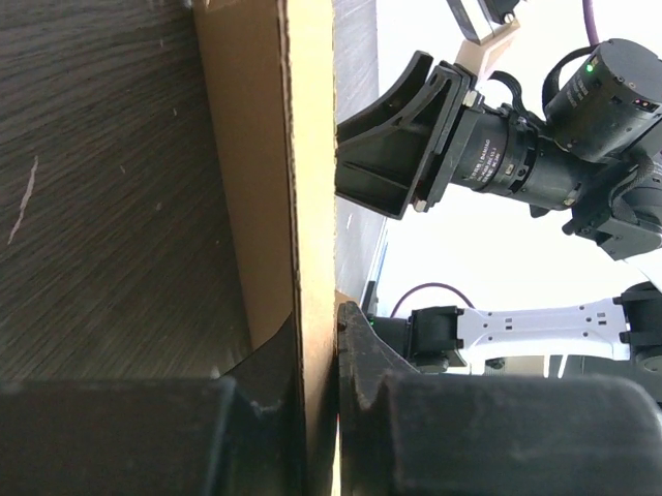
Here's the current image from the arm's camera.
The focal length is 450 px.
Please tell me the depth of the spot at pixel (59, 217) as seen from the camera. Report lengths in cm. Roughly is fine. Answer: Roughly 14 cm from the viewpoint.
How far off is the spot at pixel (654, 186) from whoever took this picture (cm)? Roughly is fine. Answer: Around 32 cm.
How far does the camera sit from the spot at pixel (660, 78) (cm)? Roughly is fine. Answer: Estimated at 27 cm.
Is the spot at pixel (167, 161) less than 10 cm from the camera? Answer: No
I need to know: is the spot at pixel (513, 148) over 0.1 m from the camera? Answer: Yes
